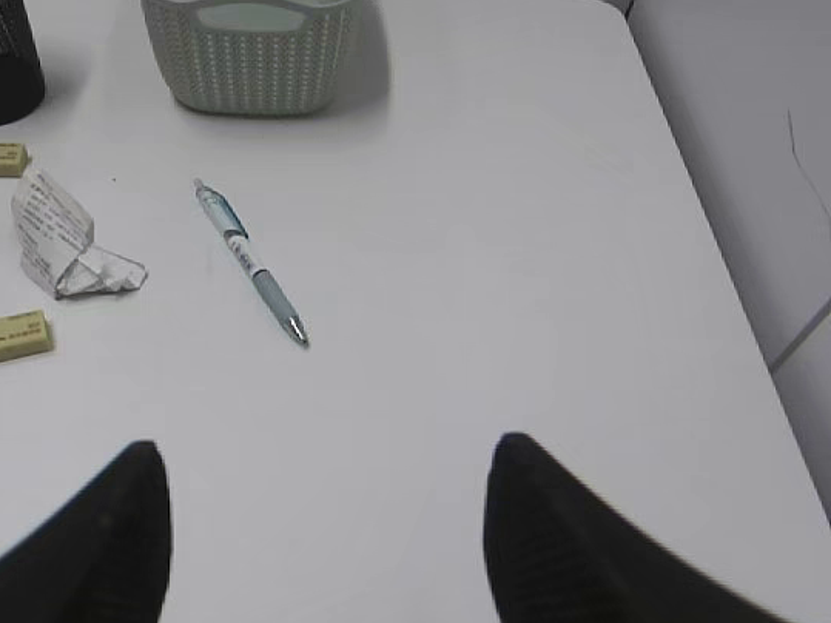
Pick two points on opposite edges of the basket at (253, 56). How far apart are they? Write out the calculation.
Physical span ≈ 12.9 cm
Edge pixels: (154, 55), (347, 55)
Apparent span = 347 − 154 = 193 px
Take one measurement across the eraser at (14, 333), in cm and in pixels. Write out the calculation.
Physical span ≈ 2.2 cm
Edge pixels: (11, 317), (20, 357)
Apparent span = √((20 − 11)² + (357 − 317)²) = 41 px
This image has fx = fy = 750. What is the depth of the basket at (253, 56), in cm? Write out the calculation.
Distance from the camera = focal length × physical span ÷ apparent span = 750 × 12.9 ÷ 193 = 50.1 cm
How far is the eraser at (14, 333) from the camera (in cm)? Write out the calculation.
Distance from the camera = focal length × physical span ÷ apparent span = 750 × 2.2 ÷ 41 = 40.2 cm
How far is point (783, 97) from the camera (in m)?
0.498
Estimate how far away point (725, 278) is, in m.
0.479
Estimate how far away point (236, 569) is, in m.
0.343
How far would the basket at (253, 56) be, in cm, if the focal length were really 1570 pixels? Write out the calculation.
Distance from the camera = focal length × physical span ÷ apparent span = 1570 × 12.9 ÷ 193 = 104.9 cm
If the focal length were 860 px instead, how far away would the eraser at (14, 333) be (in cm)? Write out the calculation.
Distance from the camera = focal length × physical span ÷ apparent span = 860 × 2.2 ÷ 41 = 46.1 cm
